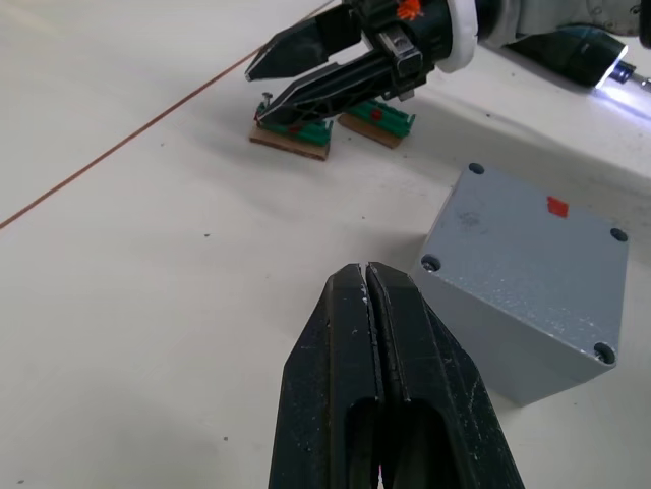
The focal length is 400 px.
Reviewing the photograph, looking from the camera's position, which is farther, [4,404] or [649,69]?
[649,69]

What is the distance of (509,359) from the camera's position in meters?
0.16

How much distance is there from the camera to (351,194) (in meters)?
0.24

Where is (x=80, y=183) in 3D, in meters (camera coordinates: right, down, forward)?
(-0.134, -0.032, 0.213)

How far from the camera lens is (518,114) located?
32.1 cm

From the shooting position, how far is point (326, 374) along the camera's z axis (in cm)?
6.3

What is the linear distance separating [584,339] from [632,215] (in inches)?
7.15

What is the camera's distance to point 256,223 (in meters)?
0.22

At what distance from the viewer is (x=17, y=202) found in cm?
20.0

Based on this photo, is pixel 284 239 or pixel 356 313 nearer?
pixel 356 313

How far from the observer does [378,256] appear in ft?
0.71

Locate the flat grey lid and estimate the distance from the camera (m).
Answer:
[539, 239], 0.163 m

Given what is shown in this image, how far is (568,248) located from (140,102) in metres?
0.26

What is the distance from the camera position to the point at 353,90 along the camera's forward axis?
0.690 ft

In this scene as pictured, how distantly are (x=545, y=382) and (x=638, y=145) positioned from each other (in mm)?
275

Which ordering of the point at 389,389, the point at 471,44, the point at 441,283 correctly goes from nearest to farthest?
the point at 389,389, the point at 441,283, the point at 471,44

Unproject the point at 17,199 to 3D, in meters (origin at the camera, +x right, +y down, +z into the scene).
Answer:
(-0.159, -0.023, 0.201)

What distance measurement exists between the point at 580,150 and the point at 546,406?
0.21 metres
